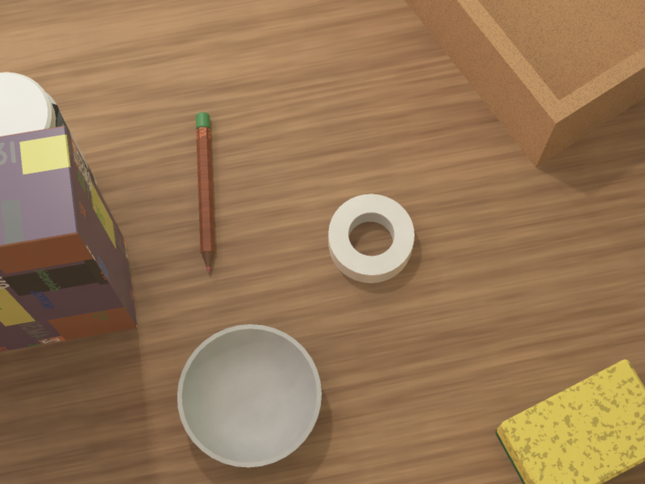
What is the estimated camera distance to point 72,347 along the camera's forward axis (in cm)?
77.1

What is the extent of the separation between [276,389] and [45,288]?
17.8cm

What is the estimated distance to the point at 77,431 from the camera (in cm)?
75.2

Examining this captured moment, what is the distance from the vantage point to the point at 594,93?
29.49 inches

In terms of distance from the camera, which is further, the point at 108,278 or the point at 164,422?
the point at 164,422

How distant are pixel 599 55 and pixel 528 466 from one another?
31.7cm

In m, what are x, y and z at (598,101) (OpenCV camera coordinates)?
(0.186, -0.095, 0.759)

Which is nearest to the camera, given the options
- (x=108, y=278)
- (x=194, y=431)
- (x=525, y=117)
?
(x=108, y=278)

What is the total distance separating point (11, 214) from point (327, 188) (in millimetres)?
274

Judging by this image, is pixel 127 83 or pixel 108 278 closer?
pixel 108 278

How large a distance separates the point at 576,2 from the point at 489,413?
32.2 centimetres

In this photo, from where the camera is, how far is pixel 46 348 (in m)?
0.771

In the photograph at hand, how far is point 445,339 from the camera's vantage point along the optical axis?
0.772m

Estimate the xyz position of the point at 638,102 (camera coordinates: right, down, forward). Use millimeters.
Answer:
(233, -103, 830)

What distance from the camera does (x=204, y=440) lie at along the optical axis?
2.395 ft

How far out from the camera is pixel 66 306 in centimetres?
70.2

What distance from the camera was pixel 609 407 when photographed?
0.725m

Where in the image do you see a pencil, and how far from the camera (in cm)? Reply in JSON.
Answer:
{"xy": [205, 188], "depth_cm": 79.8}
